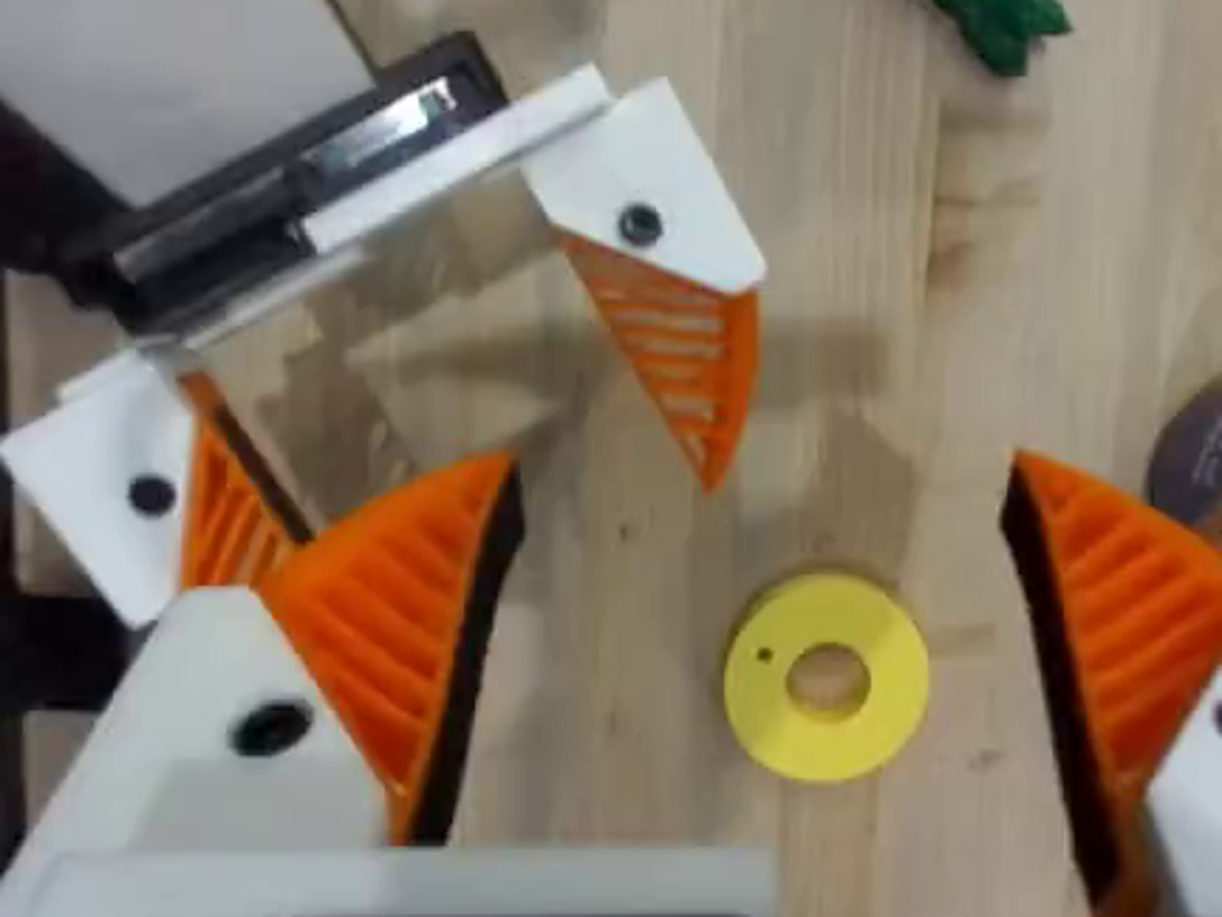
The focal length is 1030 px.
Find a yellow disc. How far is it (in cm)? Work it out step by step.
Pixel: (821, 609)
Edges: (725, 677), (929, 677)
Size in pixels = 929 - 725 = 204 px
True size ≈ 8.8 cm
Distance from the camera = focal length · true size / size in pixels = 1030 · 8.8 / 204 = 44.4 cm
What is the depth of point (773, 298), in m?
0.431
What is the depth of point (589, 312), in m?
0.421
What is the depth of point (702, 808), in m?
0.454
